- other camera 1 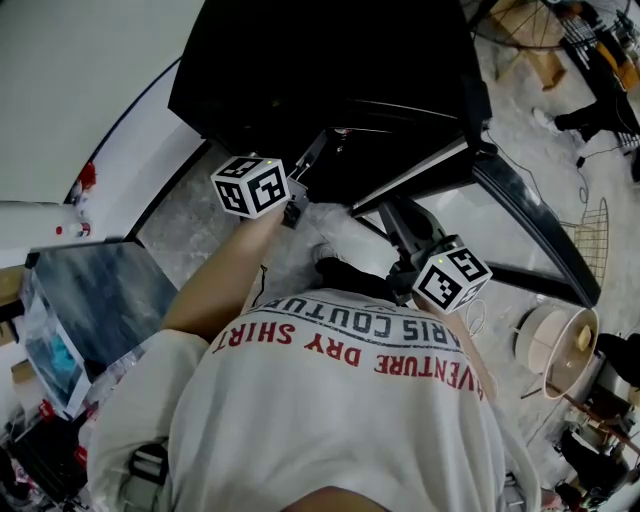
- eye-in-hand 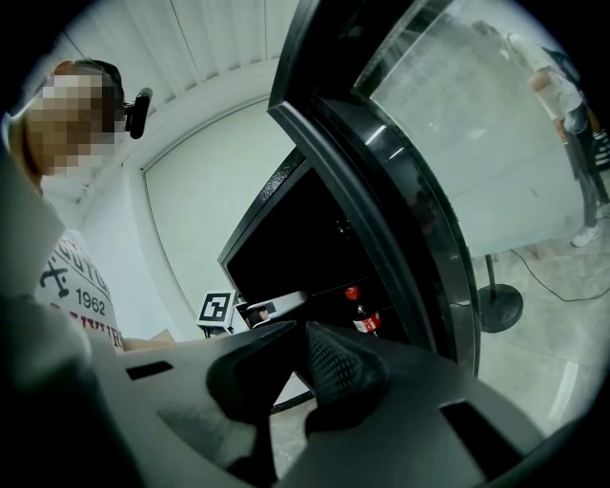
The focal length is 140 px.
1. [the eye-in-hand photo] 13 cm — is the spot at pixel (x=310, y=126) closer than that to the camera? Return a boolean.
true
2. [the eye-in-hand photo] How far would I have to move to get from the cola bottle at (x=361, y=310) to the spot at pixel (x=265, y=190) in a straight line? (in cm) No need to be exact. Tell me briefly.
approx 27 cm
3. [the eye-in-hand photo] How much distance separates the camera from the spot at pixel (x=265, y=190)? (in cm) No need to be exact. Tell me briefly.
Somewhere near 18 cm.
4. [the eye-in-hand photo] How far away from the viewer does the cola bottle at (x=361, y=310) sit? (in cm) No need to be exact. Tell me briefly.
Close to 26 cm.
